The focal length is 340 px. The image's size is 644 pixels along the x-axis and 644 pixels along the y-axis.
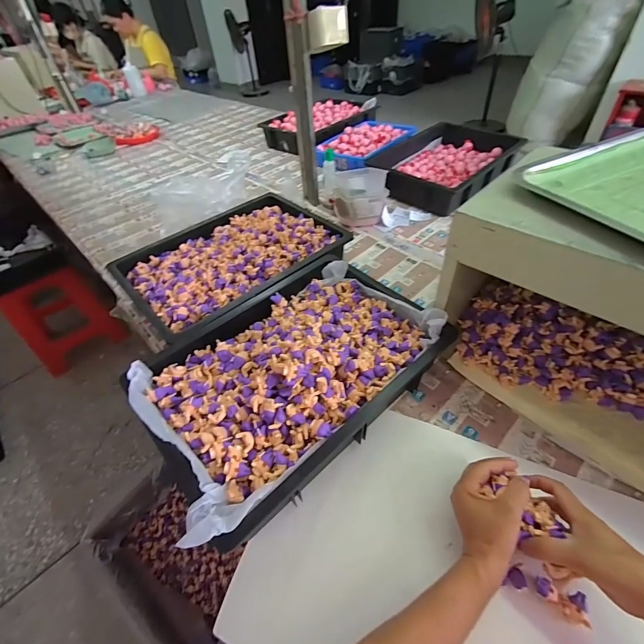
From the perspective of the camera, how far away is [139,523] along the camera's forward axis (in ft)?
3.438

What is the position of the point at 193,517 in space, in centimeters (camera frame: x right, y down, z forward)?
(-14.3, 21.8, 37.6)

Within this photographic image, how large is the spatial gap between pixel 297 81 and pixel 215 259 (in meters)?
0.483

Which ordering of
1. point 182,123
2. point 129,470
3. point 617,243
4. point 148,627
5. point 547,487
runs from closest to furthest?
1. point 617,243
2. point 547,487
3. point 148,627
4. point 129,470
5. point 182,123

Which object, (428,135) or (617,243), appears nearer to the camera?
(617,243)

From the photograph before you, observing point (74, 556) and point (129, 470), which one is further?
point (129, 470)

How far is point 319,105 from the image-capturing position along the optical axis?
1.460 meters

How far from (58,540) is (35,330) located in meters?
0.793

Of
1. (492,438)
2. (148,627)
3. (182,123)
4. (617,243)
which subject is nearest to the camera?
(617,243)

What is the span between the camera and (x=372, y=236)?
0.890m

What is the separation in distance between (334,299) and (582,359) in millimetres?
423

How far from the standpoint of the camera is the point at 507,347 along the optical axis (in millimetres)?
574

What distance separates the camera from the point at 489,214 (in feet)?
1.451

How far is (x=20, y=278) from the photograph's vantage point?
1351mm

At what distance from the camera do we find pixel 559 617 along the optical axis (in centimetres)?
36.9

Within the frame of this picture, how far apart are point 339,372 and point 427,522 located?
23.3cm

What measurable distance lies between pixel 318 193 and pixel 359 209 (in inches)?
8.24

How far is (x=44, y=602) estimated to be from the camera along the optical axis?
0.990 meters

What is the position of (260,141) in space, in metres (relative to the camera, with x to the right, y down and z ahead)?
(-0.278, -0.809, 1.512)

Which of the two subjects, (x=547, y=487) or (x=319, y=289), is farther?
(x=319, y=289)

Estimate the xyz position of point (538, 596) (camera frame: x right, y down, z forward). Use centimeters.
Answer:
(24.4, 30.9, 38.0)

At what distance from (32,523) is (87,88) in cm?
238.2

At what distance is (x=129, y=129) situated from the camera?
62.66 inches
